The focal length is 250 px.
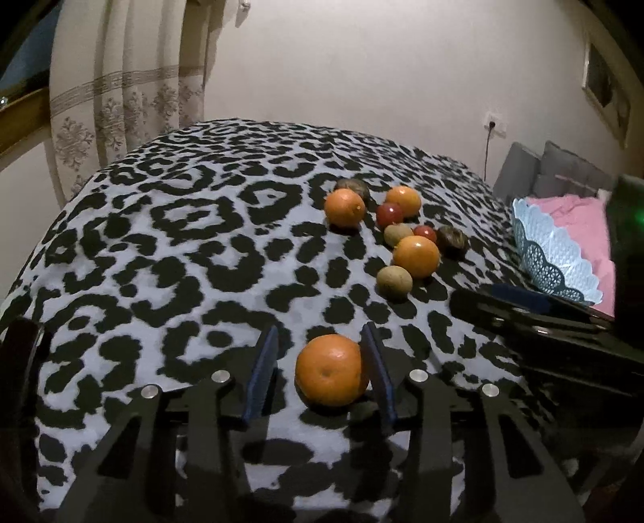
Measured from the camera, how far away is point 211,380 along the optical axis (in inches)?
2.82

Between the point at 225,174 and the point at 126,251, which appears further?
the point at 225,174

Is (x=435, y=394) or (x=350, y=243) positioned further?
(x=350, y=243)

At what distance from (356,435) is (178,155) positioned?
390 millimetres

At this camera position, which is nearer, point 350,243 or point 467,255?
point 350,243

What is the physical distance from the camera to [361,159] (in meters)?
0.383

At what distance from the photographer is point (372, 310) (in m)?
0.178

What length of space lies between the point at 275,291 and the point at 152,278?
0.099m

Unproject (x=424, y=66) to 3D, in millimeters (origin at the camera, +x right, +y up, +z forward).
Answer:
(502, 945, 813)

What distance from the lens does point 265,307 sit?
165 mm

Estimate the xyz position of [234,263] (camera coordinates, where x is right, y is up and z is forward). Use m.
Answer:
(-0.066, 0.001, 0.187)

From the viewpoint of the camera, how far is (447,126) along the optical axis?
1015 mm

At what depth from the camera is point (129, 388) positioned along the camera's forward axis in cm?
9.9

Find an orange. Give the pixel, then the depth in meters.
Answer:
[330, 370], 0.108 meters

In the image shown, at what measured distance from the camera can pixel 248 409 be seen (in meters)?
0.064

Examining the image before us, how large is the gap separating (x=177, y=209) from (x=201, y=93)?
1.125 meters

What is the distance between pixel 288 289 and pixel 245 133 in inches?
14.13

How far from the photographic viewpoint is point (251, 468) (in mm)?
89

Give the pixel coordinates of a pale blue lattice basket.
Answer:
(551, 258)
